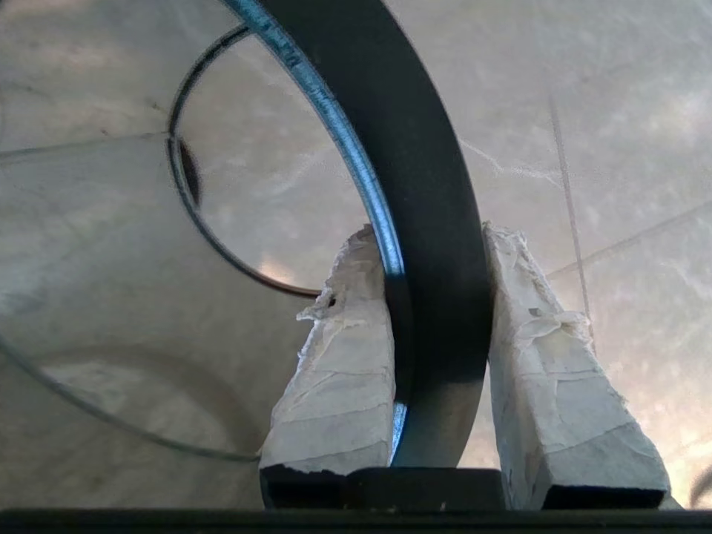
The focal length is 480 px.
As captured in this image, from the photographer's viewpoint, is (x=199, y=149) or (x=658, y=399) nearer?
(x=199, y=149)

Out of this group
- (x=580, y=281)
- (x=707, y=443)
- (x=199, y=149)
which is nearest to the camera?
(x=199, y=149)

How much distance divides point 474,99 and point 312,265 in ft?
1.249

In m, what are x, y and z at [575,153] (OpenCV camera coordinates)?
(0.394, -0.205, 0.828)

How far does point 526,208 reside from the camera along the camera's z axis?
2.751ft

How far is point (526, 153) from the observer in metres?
0.815

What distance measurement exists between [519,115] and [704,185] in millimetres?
430

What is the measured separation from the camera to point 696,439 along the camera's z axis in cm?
107.5

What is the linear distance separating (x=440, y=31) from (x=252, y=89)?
30.6cm

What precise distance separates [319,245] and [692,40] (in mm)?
760

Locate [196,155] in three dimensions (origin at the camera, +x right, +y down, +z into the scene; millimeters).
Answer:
(-230, -162, 714)

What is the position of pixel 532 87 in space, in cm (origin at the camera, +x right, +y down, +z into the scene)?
(30.1, -30.4, 78.8)

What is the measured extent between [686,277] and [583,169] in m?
0.347

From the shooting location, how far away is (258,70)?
27.58 inches

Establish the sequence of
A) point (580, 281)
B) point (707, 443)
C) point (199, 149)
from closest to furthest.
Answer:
point (199, 149) → point (580, 281) → point (707, 443)

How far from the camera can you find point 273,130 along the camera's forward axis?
726mm

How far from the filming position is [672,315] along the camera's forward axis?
96.0 cm

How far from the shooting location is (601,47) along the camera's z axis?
79.7 centimetres

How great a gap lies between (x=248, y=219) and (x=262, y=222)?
2.1 centimetres

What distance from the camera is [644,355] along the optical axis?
3.208ft

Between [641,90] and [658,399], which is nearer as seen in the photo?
[641,90]

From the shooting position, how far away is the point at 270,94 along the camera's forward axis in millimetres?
711

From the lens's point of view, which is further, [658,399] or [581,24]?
[658,399]
